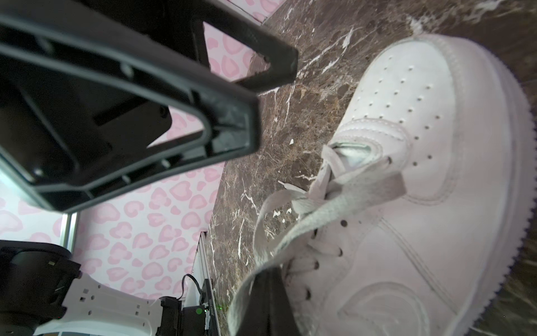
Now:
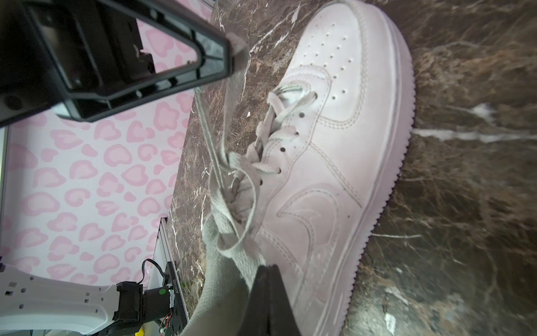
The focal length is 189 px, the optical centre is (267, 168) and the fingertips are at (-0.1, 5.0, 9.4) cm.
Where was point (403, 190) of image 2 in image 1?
[523, 278]
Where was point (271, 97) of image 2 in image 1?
[327, 152]
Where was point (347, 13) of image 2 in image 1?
[431, 54]
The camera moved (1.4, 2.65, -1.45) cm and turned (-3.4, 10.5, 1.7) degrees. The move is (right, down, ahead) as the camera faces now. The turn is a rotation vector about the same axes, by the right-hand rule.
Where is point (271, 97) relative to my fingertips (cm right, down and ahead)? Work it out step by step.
In image 1: (327, 152)
Lens distortion: small, but non-square pixels can throw off triangulation
Depth by eye ≈ 15.5 cm
Right of the camera ≈ 0.3 cm
Down from the camera ≈ -5.5 cm
Offset = (right, down, depth) − fingertips = (0.3, -5.5, 15.5) − (-0.1, 5.0, 9.4) = (0.4, -10.5, 6.1) cm
If I closed now, would that point be between the fingertips? no
